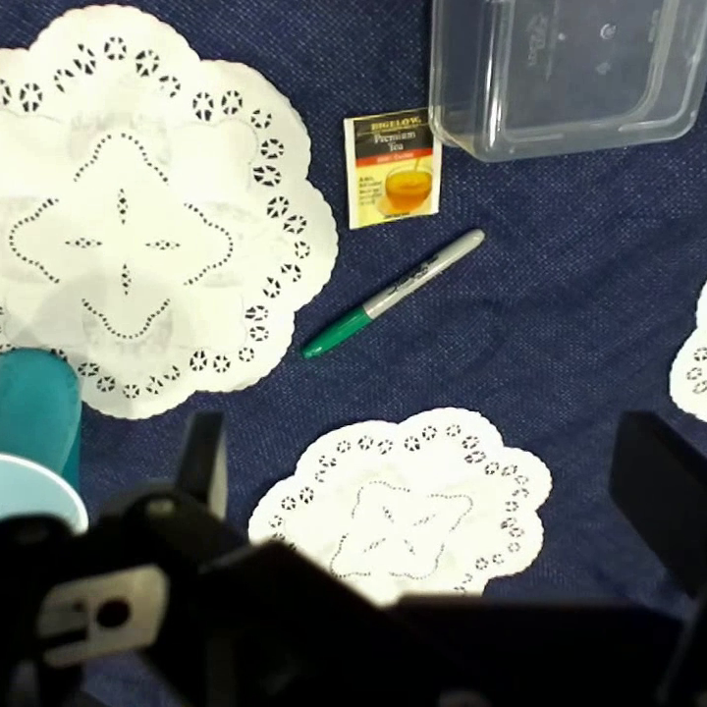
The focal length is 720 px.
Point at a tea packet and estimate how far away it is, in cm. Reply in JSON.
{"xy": [395, 169], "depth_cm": 41.1}
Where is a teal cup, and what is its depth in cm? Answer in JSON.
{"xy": [13, 437], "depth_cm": 36.8}
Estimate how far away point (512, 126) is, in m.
0.349
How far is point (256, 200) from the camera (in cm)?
41.3
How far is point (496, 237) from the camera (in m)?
0.445
